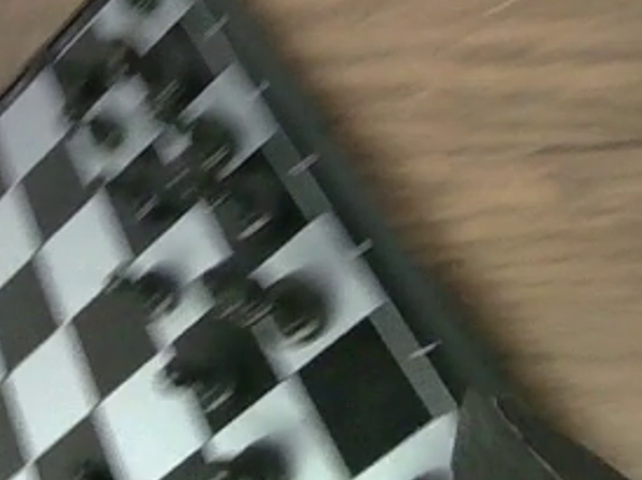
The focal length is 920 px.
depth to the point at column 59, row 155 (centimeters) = 32.2
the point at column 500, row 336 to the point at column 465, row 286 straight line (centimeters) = 1.6
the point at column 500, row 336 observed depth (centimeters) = 24.6
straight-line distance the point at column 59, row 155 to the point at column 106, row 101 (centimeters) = 2.7
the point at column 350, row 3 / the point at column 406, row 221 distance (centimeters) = 7.6
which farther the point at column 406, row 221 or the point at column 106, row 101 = point at column 106, row 101
